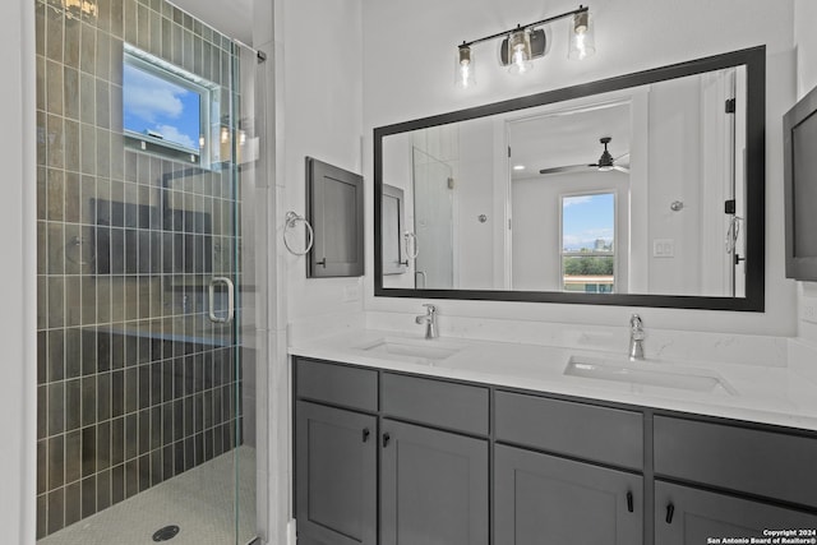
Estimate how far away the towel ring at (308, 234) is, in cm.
187.5
